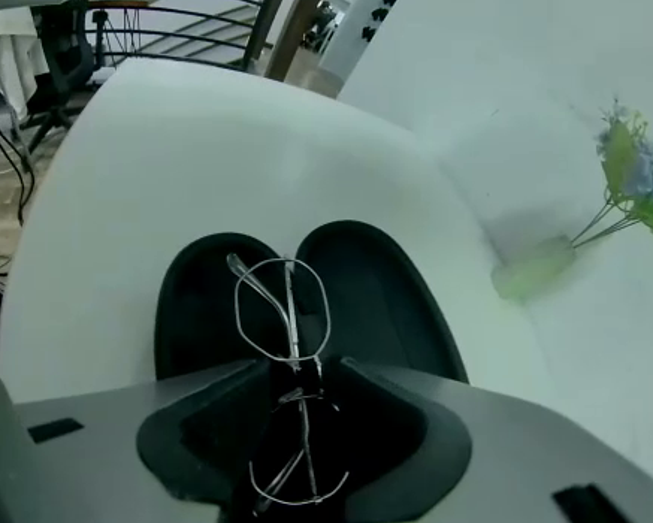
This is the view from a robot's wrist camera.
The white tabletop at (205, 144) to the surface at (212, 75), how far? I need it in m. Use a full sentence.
The Euclidean distance from the white tabletop at (205, 144) to the surface at (212, 75) measures 0.171 metres.

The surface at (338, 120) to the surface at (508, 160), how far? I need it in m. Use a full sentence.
The Euclidean distance from the surface at (338, 120) to the surface at (508, 160) measures 0.321 metres.

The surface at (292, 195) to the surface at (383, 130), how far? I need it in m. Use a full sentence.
The Euclidean distance from the surface at (292, 195) to the surface at (383, 130) measures 0.313 metres.

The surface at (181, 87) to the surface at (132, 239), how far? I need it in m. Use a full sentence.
The Euclidean distance from the surface at (181, 87) to the surface at (132, 239) measures 0.222 metres.

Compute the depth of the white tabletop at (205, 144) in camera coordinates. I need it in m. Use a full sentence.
The white tabletop at (205, 144) is at a depth of 0.175 metres.

